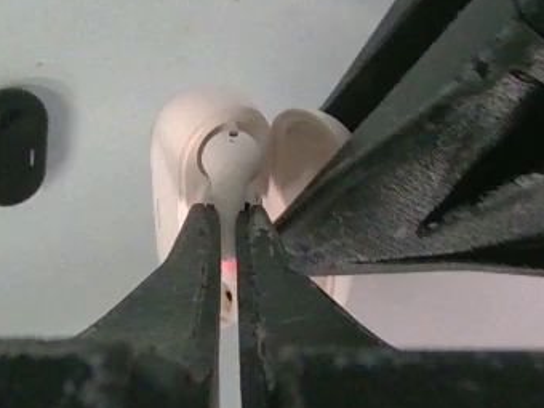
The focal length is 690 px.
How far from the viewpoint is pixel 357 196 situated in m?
0.135

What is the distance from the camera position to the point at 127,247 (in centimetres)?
46.7

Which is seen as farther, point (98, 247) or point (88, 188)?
point (98, 247)

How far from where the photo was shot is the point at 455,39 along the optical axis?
11.2cm

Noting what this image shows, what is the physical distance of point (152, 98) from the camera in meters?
0.408

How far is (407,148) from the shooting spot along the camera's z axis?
123mm

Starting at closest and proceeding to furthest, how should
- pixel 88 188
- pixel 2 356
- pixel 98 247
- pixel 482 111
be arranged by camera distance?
pixel 2 356, pixel 482 111, pixel 88 188, pixel 98 247

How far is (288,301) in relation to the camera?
0.303 feet

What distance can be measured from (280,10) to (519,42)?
35.4 cm

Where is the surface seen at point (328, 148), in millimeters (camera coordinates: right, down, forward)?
(12, -12, 149)

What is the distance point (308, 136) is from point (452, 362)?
4.49 inches

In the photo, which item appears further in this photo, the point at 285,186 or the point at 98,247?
the point at 98,247

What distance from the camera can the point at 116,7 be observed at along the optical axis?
0.357 meters

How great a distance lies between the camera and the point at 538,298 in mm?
545

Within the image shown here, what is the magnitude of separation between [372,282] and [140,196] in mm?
275

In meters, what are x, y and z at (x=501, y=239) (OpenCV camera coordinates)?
(0.045, 0.007, 0.139)

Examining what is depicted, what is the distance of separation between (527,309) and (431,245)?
1.465 ft

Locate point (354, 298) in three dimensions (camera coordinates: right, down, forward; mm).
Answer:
(75, 86, 656)

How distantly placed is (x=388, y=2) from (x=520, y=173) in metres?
0.402

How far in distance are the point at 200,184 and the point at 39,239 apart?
0.298 metres

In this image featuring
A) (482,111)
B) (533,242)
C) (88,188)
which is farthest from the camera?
(88,188)

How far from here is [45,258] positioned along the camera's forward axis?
0.424 meters
